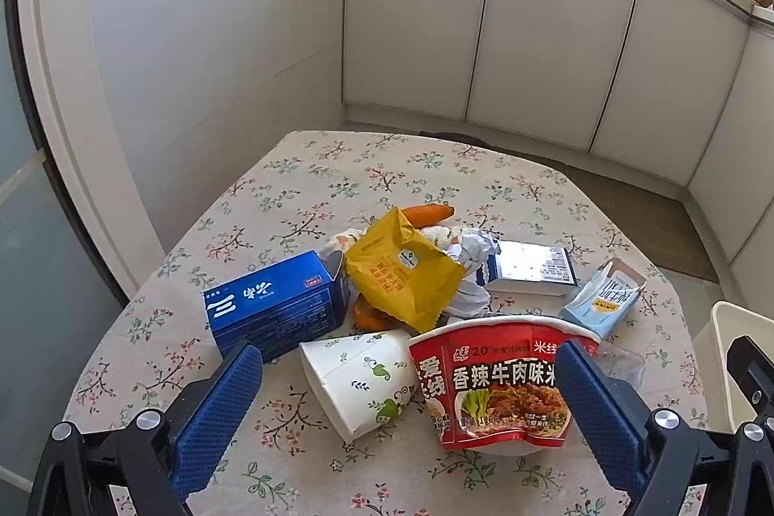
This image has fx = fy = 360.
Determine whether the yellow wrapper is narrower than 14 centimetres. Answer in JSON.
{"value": true}
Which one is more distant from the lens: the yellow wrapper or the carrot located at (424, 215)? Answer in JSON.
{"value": "carrot"}
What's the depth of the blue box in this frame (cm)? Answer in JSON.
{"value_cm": 26.2}
